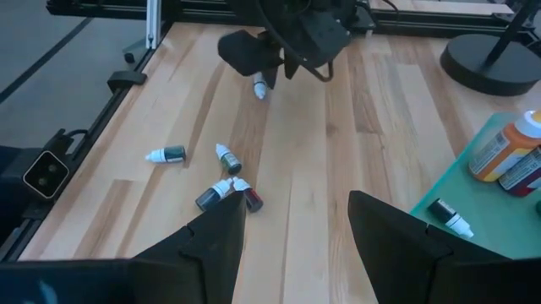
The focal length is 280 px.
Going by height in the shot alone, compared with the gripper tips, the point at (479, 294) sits lower.
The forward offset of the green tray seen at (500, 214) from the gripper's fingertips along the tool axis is 17.6 cm.
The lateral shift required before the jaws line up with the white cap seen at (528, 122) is 25.2 cm to the right.
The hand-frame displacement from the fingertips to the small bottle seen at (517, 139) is 25.0 cm to the right, 3.1 cm down and 18.0 cm forward.
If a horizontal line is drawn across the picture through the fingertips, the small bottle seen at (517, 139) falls above it.
